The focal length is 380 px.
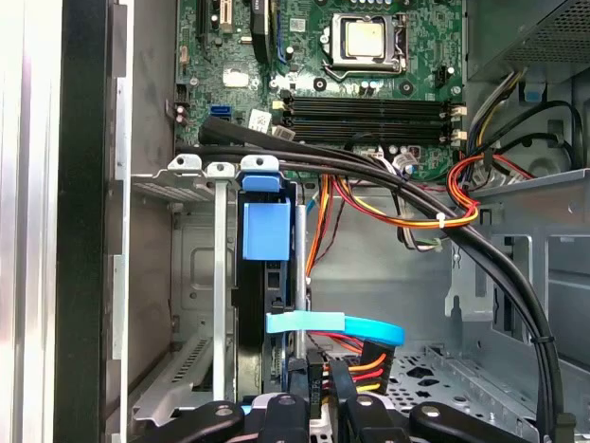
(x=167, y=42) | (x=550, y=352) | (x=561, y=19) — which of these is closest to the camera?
(x=550, y=352)

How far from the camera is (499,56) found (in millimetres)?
293

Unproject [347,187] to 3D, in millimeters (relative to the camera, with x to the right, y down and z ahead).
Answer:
(36, -23, 259)

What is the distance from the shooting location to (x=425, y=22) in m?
0.33

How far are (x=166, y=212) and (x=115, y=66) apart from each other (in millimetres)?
157

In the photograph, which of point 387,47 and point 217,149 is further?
point 387,47

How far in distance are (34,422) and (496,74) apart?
501 mm

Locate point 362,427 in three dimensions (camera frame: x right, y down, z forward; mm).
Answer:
(17, 51, 92)

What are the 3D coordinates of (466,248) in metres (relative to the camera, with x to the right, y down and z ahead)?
(0.110, 0.017, 0.239)

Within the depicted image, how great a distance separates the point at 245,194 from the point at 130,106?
0.206ft

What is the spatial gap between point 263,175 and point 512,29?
23.2cm

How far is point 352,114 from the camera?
314mm

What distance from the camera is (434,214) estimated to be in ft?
0.82

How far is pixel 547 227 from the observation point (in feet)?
0.73

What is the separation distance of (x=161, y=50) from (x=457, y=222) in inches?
9.48

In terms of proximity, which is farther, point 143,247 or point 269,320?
point 143,247

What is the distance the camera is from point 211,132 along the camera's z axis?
0.26 metres

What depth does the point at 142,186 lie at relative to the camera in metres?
0.21

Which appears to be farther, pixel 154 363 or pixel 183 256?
pixel 183 256

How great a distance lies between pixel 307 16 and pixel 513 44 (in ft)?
0.54

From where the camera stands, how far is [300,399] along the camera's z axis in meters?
0.11

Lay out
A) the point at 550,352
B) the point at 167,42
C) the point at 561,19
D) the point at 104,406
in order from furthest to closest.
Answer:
the point at 167,42, the point at 561,19, the point at 550,352, the point at 104,406

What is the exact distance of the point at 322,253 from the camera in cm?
33.1
